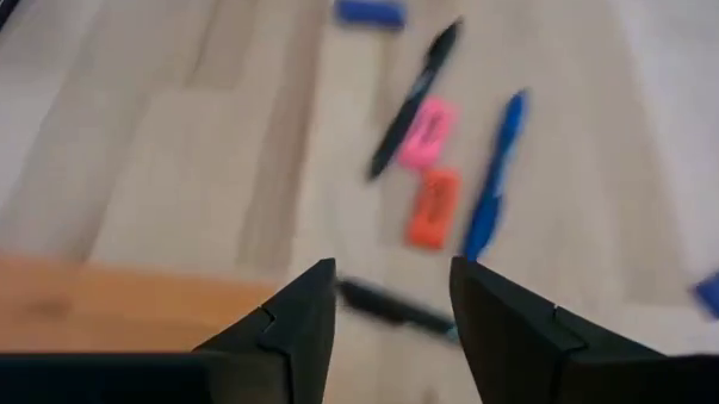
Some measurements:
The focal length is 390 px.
Depth comparison of pixel (x=655, y=192) and pixel (x=88, y=242): the farther is pixel (x=655, y=192).
Relative to the camera, pixel (x=55, y=31) sits at a depth of 23 cm.
In the real scene, pixel (x=716, y=141) and pixel (x=632, y=14) are separated by 12 cm, point to point.
